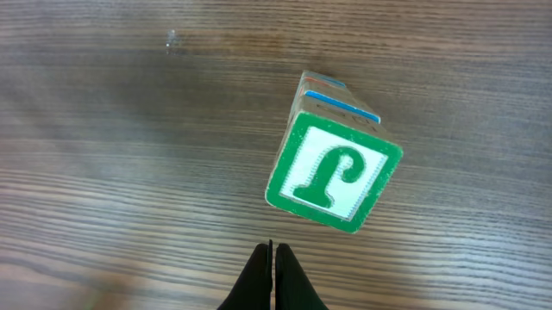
Q1. What's the depth of pixel (398, 194) in this frame? A rough figure will do.
A1. ~24 cm.

Q2. What distance is pixel (278, 98) from the camera at? A rough figure will do.
A2. ~22 cm.

Q3. Please tell me whether pixel (345, 80) or pixel (292, 250) is farther from the camera.
A3. Pixel (292, 250).

Q4. From where this photo was taken, how far away is pixel (468, 226)? A rough figure will do.
A4. ~24 cm.

